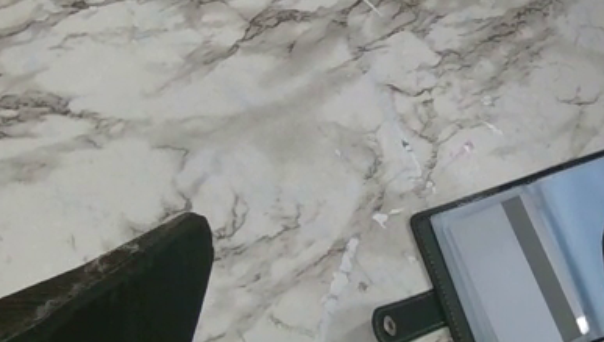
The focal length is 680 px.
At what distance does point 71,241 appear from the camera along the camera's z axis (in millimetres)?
353

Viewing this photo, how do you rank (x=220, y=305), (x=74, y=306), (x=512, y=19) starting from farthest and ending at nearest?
1. (x=512, y=19)
2. (x=220, y=305)
3. (x=74, y=306)

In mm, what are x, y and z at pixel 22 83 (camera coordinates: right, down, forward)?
(-137, -45, 372)

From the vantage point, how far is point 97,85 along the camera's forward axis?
37.6 cm

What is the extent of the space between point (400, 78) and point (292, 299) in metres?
0.141

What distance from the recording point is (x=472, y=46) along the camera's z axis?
40.8 centimetres

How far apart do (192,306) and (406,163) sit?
25.4cm

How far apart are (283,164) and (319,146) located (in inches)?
0.88

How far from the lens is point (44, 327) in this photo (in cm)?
9.4

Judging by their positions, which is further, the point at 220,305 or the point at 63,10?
the point at 63,10

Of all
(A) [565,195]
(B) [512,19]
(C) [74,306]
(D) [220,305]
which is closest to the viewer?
(C) [74,306]

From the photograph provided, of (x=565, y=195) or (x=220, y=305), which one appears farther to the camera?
(x=565, y=195)

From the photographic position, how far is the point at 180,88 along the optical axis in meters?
0.380

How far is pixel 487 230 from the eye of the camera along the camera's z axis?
0.368 meters

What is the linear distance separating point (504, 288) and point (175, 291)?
263mm

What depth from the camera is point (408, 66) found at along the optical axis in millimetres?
400

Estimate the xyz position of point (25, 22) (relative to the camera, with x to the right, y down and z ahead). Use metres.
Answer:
(-0.139, -0.077, 0.381)

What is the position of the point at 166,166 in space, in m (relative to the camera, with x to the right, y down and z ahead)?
(-0.067, -0.003, 0.368)

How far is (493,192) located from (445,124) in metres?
0.050

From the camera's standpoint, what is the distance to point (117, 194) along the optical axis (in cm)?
36.2

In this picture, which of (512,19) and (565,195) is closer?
(565,195)

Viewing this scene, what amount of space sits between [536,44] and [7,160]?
30.4 centimetres

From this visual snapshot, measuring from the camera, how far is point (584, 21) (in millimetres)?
425
